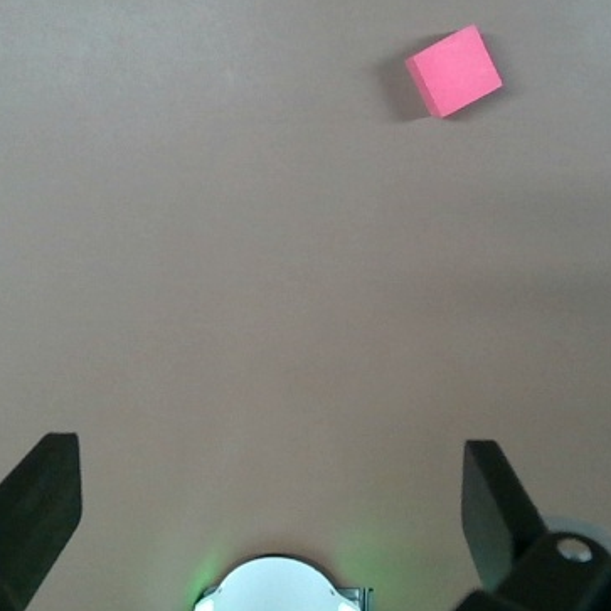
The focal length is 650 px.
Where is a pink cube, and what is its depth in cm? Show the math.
Position in the image: (451, 71)
Opposite edges: (419, 90), (488, 55)
Size in the image = √((488 - 419)² + (90 - 55)²) = 77 px
True size ≈ 6.6 cm
Distance = focal length × true size / size in the image = 650 × 6.6 / 77 = 55.7 cm
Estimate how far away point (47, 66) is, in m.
0.632
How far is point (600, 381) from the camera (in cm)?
67.7
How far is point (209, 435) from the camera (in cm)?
70.3
